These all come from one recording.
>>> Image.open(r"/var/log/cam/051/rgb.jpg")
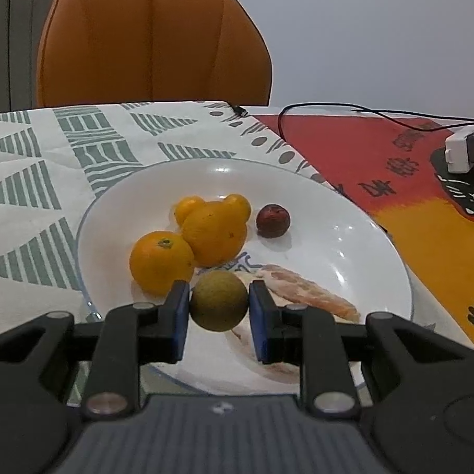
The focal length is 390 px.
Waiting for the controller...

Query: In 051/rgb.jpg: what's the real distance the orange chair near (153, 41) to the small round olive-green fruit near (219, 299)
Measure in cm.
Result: 68.5
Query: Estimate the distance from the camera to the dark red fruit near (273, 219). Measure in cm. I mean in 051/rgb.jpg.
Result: 28.4
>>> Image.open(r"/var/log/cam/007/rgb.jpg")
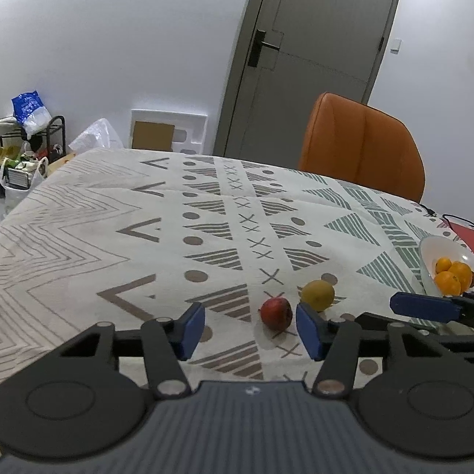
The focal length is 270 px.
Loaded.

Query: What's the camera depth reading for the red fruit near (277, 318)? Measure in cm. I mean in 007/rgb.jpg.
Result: 18.6
